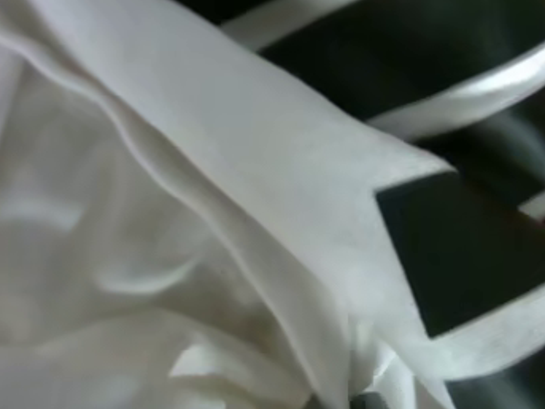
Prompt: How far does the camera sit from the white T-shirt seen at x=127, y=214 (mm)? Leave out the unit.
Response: 142

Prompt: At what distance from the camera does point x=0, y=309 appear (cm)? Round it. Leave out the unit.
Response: 15

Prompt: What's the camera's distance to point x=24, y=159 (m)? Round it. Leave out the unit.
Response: 0.14

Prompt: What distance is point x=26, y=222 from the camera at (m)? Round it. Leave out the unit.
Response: 0.15

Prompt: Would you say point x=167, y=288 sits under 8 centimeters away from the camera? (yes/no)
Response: No

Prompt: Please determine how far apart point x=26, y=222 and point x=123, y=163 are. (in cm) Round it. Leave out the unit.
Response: 3

